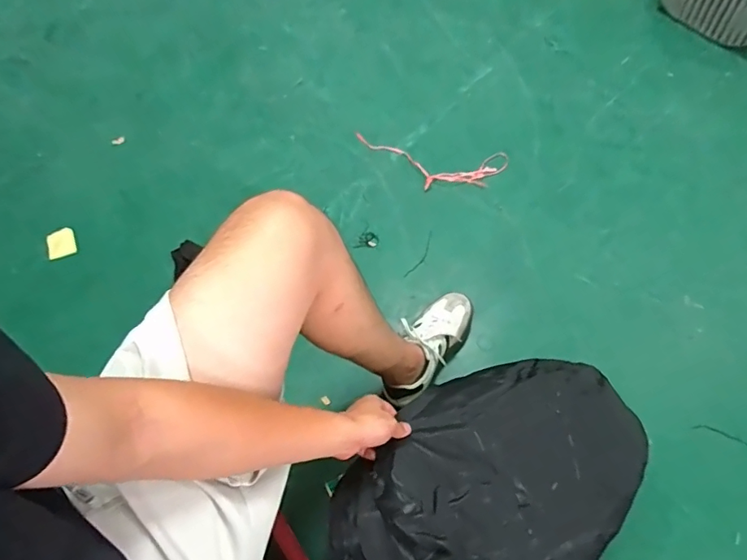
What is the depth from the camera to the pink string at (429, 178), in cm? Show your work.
Opposite edges: (357, 140), (508, 162)
Actual size parallel to the image plane ~ 37.1 cm
Apparent size = sqrt((508 - 357)**2 + (162 - 140)**2) = 153 px
Focal length ~ 490 px
Depth = focal length * actual size / apparent size = 490 * 37.1 / 153 = 118.8 cm
